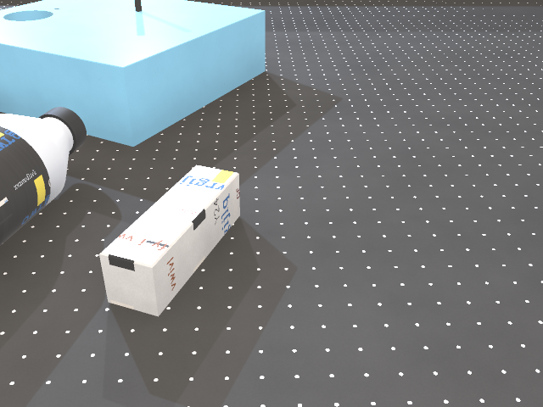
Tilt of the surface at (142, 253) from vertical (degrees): 90°
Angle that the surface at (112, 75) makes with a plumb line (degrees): 0°
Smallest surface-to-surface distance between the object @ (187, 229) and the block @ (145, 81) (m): 0.104 m
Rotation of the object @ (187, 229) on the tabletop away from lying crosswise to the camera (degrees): 69°
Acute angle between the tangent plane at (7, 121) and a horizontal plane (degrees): 9°
